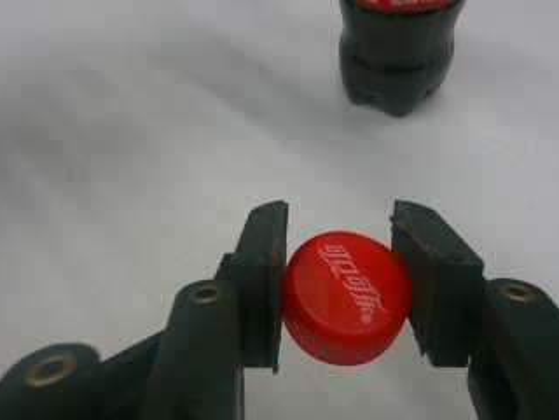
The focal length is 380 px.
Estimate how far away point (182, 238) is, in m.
0.190
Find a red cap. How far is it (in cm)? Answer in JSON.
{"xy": [346, 284], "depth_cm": 8.3}
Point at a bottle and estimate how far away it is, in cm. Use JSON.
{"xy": [399, 30], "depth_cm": 17.1}
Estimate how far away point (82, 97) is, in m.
0.256
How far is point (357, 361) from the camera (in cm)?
8.0
